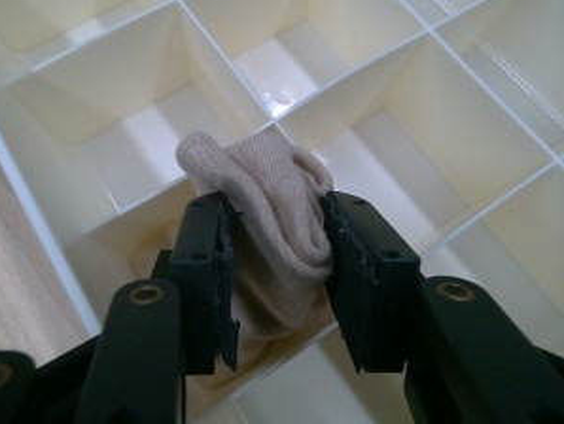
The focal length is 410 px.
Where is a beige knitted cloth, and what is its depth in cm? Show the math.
Location: (271, 178)
Opposite edges: (244, 141), (309, 325)
Span in pixels = sqrt((309 - 244)**2 + (325 - 141)**2) = 195 px
Real span ~ 4.4 cm
Distance from the camera = focal length * real span / span in pixels = 410 * 4.4 / 195 = 9.3 cm
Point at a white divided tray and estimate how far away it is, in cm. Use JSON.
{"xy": [451, 78], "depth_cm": 13.8}
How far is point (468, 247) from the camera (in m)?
0.160
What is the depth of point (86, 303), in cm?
8.0
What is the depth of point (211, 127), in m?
0.176
